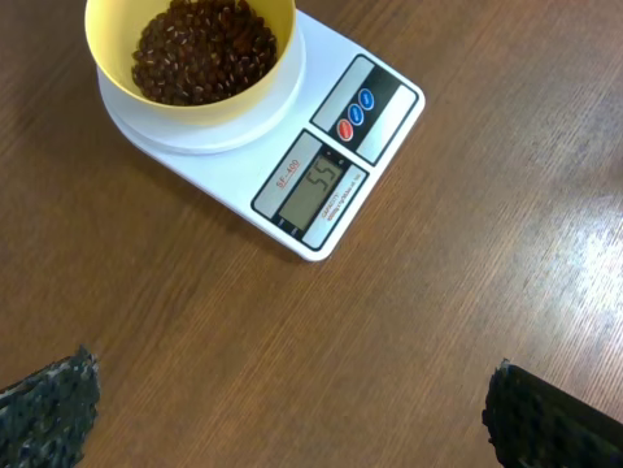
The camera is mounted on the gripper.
Prompt: need to line up on the beans seen at <204, 48>, how much each way
Tell me briefly.
Response: 0.063 m left and 0.061 m up, then it's aligned.

Prompt: How far must the arm move sideways so the gripper is aligned with the scale seen at <331, 161>? Tell me briefly.
Response: Roughly 0.022 m right.

Prompt: What is the distance between the camera and the beans seen at <204, 48>? Tell me briefly.
Response: Estimated at 0.276 m.

Prompt: Suppose you drive the end effector forward by 0.11 m. Would you still come up short of the scale seen at <331, 161>? Write 1 for yes and 0 for no.
Response: 1

